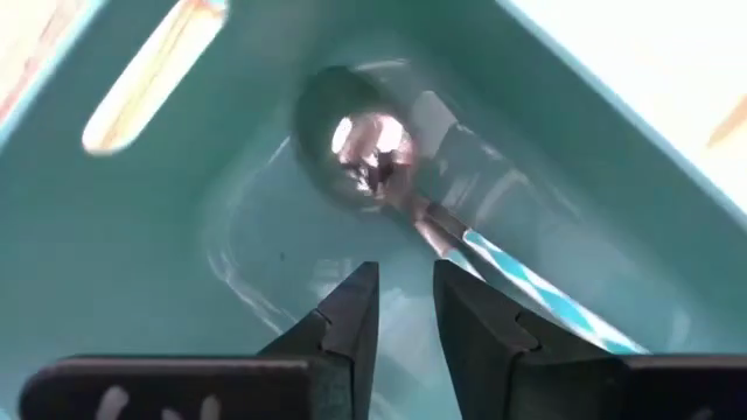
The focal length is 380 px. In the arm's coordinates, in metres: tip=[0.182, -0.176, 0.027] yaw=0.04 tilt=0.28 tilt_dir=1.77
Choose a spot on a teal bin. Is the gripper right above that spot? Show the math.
Teal bin: pixel (177, 240)
Spot straight below the gripper: (407, 256)
Gap right in the image: about -0.092 m
Gap up in the image: about 0.006 m
Image right, in the arm's axes = (cos(yaw), sin(yaw)) = (cos(0.04), sin(0.04)) = (0.999, 0.040)
Image up, in the arm's axes = (-sin(yaw), cos(yaw)) = (-0.040, 0.999)
Move = gap right * image right + gap up * image up = -0.092 * (0.999, 0.040) + 0.006 * (-0.040, 0.999) = (-0.092, 0.002) m
Target = tip + move = (0.182, -0.176) + (-0.092, 0.002) = (0.090, -0.174) m
Distance to move = sqrt((-0.092)^2 + 0.002^2) = 0.092 m
Lined up (within 0.02 m)? 0.092 >= 0.02, so no
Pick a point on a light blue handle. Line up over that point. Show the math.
Light blue handle: pixel (590, 327)
Spot straight below the gripper: (407, 256)
Gap right in the image: about 0.067 m
Gap up in the image: about -0.025 m
Image right, in the arm's axes = (cos(yaw), sin(yaw)) = (cos(0.04), sin(0.04)) = (0.999, 0.040)
Image up, in the arm's axes = (-sin(yaw), cos(yaw)) = (-0.040, 0.999)
Move = gap right * image right + gap up * image up = 0.067 * (0.999, 0.040) + (-0.025) * (-0.040, 0.999) = (0.068, -0.022) m
Target = tip + move = (0.182, -0.176) + (0.068, -0.022) = (0.250, -0.198) m
Distance to move = sqrt(0.068^2 + (-0.022)^2) = 0.071 m
Lined up to begin with (within 0.02 m)? 0.071 >= 0.02, so no
